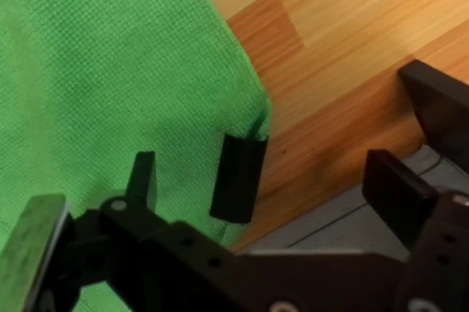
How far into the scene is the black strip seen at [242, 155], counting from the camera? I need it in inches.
7.3 in
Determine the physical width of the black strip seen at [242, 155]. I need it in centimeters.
2.1 cm
